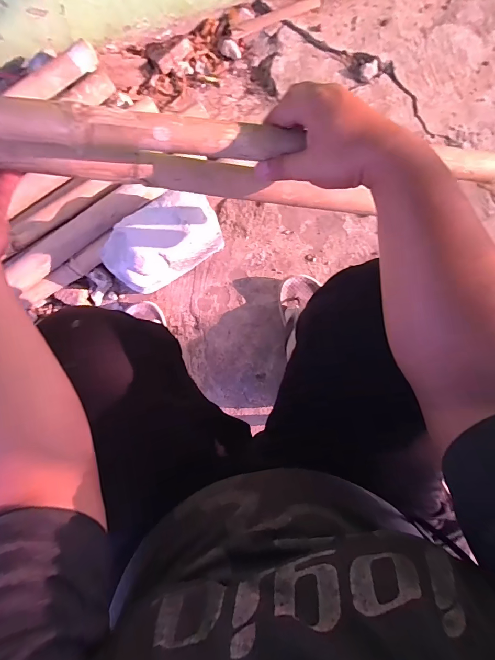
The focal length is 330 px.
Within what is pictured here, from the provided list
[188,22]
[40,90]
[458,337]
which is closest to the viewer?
[458,337]

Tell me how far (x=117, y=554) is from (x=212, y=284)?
0.569m

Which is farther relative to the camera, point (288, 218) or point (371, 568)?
point (288, 218)

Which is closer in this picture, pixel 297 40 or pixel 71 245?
pixel 71 245

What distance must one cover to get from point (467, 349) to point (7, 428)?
35.8 centimetres

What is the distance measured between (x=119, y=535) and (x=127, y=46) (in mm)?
975

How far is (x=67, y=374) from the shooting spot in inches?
12.19

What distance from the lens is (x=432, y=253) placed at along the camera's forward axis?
10.42 inches

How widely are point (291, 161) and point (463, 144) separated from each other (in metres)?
0.753

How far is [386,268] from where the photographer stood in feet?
0.998

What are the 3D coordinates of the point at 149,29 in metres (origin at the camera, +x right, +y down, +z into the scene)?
(-0.228, -0.704, 0.781)

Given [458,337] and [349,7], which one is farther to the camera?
[349,7]

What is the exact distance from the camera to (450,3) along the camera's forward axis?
2.626 feet

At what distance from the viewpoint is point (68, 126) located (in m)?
0.274

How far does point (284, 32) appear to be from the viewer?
0.793 meters

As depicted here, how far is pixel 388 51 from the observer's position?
0.796m

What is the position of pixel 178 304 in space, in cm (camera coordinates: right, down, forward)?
(-16.3, -6.1, 79.2)

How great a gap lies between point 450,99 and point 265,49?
46.2 cm

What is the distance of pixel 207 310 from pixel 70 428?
51.9cm

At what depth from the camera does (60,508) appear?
252 mm

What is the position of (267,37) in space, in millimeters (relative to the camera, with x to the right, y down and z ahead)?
(49, -705, 803)

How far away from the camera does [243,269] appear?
2.601ft

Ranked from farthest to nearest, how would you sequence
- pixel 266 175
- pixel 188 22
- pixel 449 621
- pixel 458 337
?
pixel 188 22, pixel 266 175, pixel 458 337, pixel 449 621
